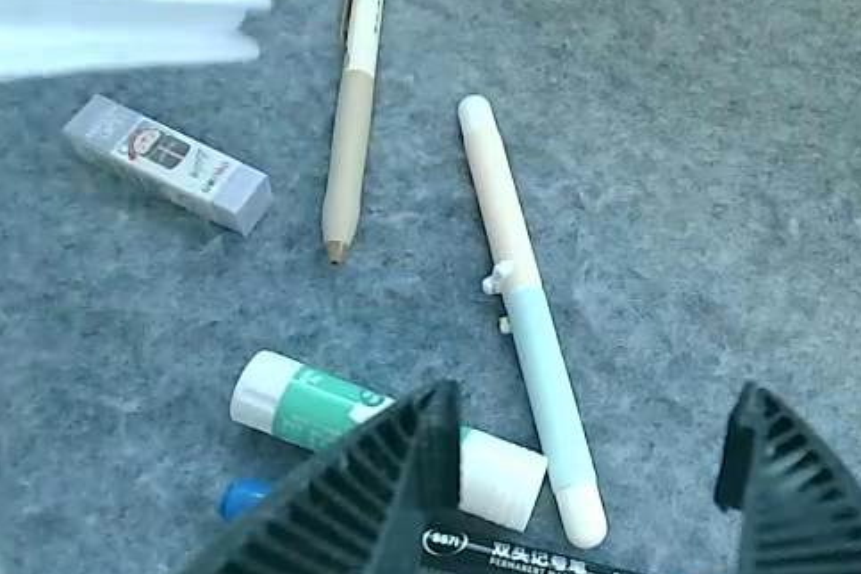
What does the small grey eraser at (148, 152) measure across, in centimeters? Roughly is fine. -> 2
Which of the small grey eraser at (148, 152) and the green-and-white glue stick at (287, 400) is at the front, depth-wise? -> green-and-white glue stick
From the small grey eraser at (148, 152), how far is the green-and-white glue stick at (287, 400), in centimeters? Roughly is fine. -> 9
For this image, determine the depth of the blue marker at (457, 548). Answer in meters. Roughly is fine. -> 0.20
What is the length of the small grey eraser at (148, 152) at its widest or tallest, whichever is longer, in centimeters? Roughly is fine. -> 6
